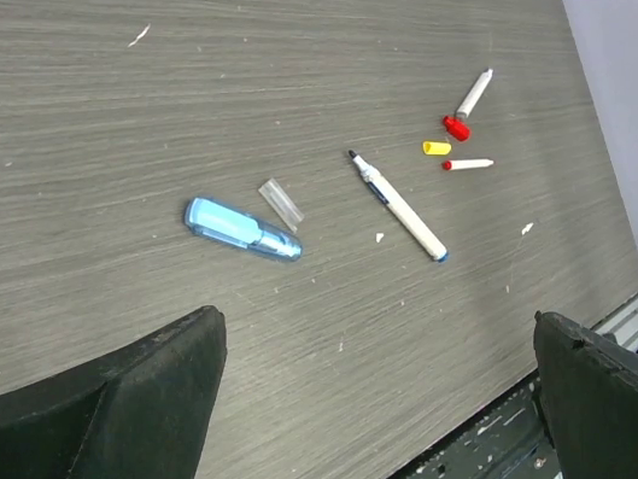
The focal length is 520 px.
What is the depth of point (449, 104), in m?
0.569
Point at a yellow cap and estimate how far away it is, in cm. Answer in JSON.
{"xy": [434, 147], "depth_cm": 53.0}
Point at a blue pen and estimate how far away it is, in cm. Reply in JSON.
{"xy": [218, 222], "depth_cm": 35.7}
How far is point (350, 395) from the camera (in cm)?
41.7
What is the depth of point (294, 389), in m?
0.387
